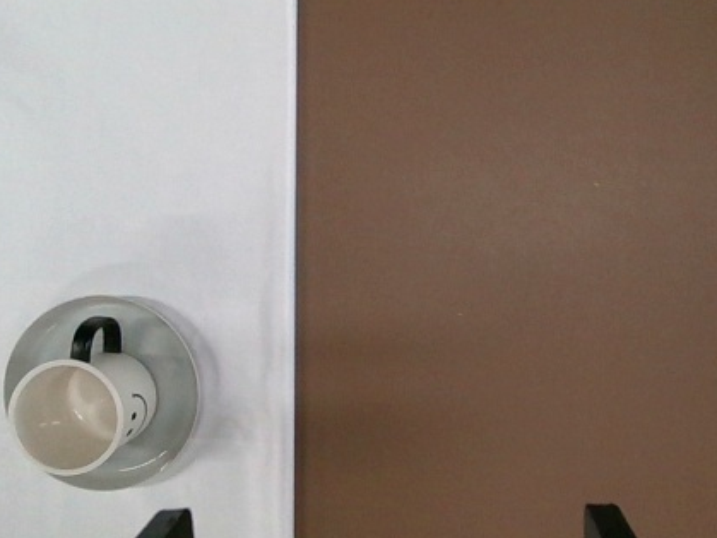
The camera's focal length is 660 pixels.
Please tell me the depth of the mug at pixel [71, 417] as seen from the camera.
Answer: approximately 656 mm
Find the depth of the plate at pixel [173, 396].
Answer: approximately 650 mm
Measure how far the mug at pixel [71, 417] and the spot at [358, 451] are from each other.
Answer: approximately 274 mm
